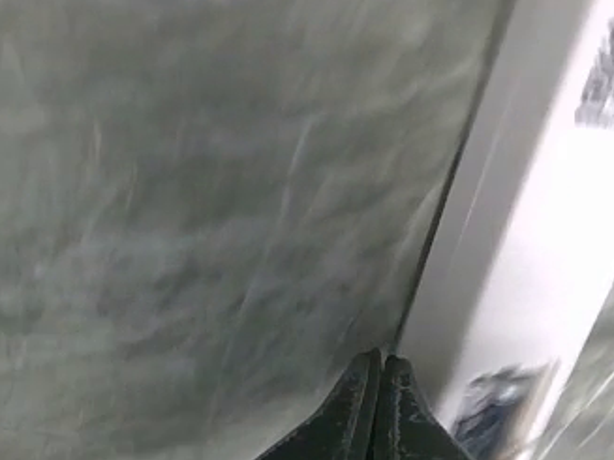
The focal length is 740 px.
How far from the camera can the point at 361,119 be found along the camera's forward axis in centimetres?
12.6

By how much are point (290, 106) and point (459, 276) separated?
4.7 centimetres

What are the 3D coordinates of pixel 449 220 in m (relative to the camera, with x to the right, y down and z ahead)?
(0.028, -0.002, 0.141)

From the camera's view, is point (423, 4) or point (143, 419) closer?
point (423, 4)

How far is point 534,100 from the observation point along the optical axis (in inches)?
4.76

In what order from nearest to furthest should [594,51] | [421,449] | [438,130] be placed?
[421,449]
[594,51]
[438,130]

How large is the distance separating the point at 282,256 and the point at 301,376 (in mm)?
31

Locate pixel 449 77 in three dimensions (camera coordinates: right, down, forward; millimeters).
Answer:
(25, -27, 129)

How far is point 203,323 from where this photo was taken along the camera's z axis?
0.444 ft

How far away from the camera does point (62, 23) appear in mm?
102

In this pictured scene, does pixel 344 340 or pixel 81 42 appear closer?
pixel 81 42

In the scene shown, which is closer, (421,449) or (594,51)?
(421,449)

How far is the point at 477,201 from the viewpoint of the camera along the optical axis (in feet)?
0.439

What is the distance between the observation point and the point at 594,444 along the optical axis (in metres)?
0.223

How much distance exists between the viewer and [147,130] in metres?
0.113

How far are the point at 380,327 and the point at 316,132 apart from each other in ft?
0.161

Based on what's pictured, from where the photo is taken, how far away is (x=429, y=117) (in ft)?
0.432

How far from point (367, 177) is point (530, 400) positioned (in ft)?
0.214

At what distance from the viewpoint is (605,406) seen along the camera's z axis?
0.213 metres

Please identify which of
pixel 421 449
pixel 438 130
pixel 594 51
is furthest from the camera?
pixel 438 130

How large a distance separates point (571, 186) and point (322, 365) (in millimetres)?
62

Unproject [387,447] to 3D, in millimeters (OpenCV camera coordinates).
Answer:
(10, 28, 93)

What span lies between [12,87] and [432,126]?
68mm
